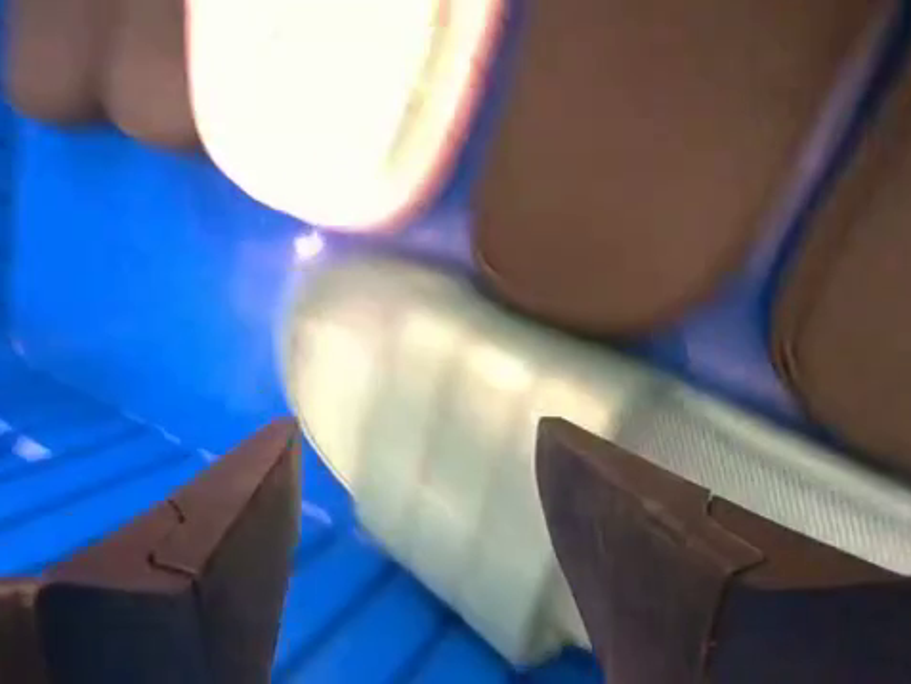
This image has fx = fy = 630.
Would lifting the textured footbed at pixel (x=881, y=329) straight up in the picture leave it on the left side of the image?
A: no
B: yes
A
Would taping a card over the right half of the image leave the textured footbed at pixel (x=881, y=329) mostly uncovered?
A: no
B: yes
A
